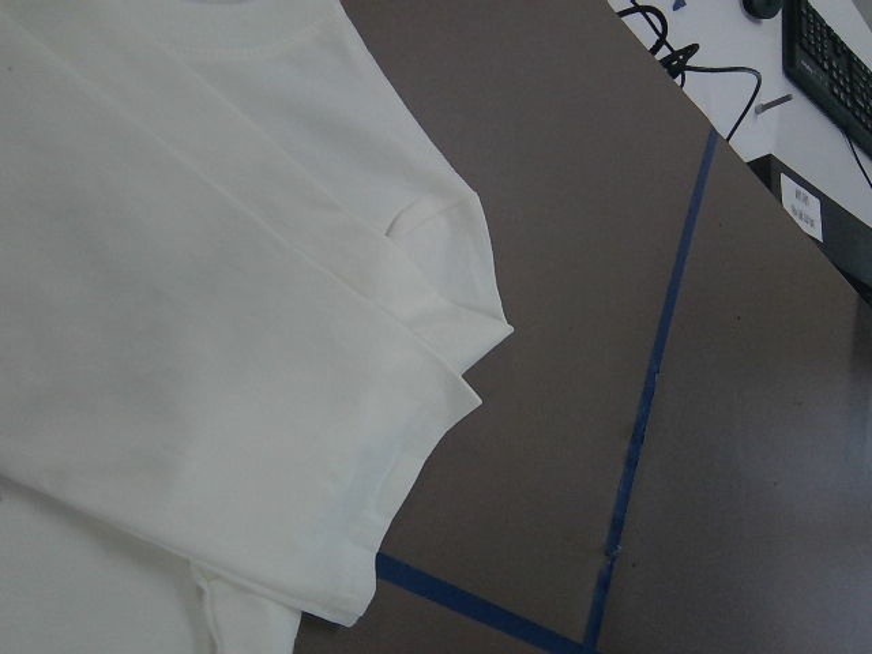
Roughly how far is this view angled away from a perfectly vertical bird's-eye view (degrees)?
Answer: 36
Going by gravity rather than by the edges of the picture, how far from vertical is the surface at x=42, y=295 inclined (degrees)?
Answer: 89
